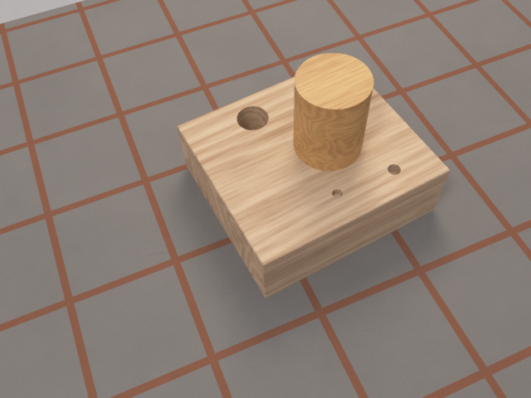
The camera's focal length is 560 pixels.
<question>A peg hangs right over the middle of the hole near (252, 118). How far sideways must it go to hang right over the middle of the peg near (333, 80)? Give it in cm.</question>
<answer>4.5</answer>
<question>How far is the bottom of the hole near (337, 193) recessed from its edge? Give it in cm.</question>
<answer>0.4</answer>
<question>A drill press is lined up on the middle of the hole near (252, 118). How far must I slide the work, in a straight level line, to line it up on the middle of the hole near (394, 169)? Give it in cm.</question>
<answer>8.3</answer>
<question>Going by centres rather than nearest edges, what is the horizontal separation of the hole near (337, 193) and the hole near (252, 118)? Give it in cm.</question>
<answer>6.8</answer>
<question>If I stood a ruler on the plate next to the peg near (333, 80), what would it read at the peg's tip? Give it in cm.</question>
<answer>4.7</answer>
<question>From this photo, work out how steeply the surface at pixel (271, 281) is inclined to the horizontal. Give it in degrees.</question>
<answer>90</answer>
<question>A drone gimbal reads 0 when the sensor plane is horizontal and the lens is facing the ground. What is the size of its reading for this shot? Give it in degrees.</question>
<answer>34</answer>
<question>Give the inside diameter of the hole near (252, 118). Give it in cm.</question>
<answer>1.8</answer>
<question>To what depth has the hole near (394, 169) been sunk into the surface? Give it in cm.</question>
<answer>0.6</answer>
